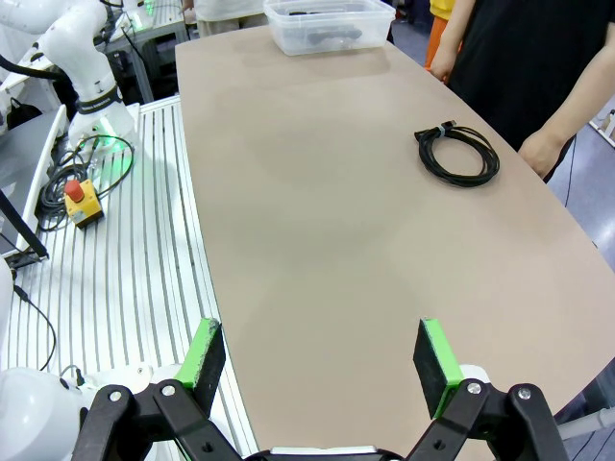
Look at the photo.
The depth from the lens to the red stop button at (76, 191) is 61cm.
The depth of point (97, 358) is 50cm.
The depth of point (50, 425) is 23cm.
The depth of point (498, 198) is 51cm.
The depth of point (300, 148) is 58cm.
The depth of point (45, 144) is 77cm.
